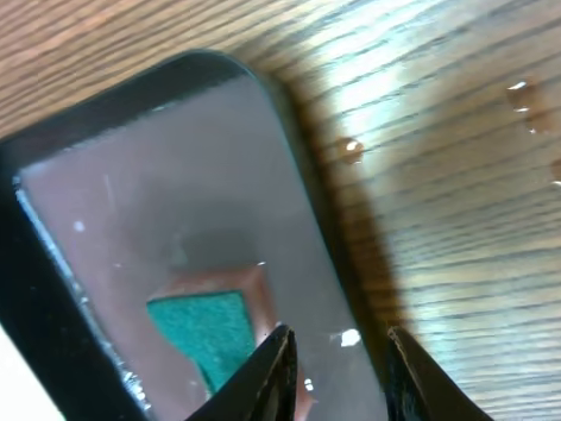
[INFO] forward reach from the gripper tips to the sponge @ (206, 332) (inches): 3
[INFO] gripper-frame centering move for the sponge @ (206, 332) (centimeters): left by 6, then down by 6
